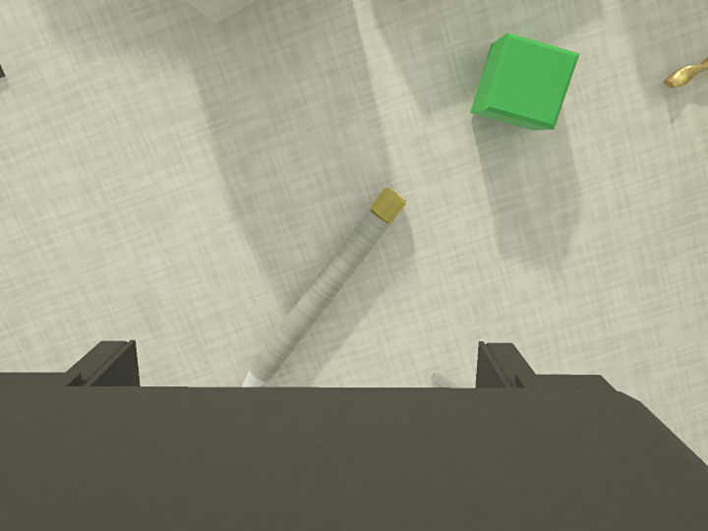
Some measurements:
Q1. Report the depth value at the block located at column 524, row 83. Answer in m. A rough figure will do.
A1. 0.18m

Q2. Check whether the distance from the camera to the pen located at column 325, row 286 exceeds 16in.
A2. No

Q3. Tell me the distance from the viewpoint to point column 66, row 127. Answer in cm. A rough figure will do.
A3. 21cm

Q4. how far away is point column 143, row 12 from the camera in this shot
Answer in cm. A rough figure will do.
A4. 20cm

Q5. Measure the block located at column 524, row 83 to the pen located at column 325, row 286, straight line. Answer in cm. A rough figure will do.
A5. 10cm

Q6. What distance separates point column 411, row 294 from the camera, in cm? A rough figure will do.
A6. 23cm

